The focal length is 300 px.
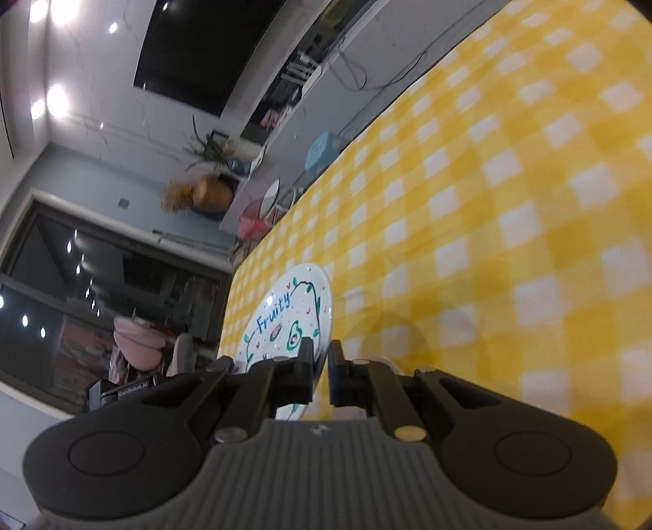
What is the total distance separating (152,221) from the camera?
8.135ft

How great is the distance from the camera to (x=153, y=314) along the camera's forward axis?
9.786 feet

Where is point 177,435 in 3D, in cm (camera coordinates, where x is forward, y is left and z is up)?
(5.0, 3.0, -3.3)

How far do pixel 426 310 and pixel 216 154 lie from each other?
2.224m

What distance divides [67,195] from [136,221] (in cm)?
83.4

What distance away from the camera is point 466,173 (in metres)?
0.226

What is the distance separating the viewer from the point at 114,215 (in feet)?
7.605

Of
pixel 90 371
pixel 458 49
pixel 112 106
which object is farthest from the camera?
pixel 90 371

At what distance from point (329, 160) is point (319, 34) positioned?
0.795 m

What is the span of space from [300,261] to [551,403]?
393mm

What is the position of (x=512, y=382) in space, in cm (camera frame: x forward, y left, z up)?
(14.3, -10.9, -6.3)

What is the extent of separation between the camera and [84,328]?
2279 millimetres

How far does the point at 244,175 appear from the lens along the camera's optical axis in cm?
213.5

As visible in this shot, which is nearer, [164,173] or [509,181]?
[509,181]

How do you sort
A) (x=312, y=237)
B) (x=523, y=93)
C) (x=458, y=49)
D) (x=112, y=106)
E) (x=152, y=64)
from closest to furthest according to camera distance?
1. (x=523, y=93)
2. (x=458, y=49)
3. (x=312, y=237)
4. (x=152, y=64)
5. (x=112, y=106)

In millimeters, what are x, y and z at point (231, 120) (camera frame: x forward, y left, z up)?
(1897, 657, 1088)

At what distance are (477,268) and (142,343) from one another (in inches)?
80.83

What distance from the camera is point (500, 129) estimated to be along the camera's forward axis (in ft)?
0.662

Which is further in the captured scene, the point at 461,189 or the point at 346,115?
the point at 346,115

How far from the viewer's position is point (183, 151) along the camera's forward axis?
2141 millimetres

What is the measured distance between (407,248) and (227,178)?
243.1 centimetres

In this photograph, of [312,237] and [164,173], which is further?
[164,173]

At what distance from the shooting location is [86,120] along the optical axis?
1.767m
